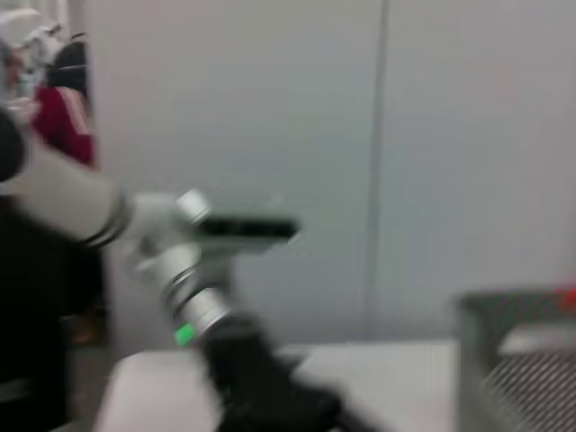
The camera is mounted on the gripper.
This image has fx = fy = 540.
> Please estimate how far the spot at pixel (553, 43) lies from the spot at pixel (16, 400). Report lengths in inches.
~33.0 in
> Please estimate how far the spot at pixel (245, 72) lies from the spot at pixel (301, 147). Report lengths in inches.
~4.7 in
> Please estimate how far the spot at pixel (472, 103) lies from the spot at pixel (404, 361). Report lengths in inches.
~14.1 in
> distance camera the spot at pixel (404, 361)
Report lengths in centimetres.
Approximately 73.8 cm.
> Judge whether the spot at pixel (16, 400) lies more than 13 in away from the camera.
Yes.
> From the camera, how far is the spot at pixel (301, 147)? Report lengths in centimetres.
73.4 cm or so.
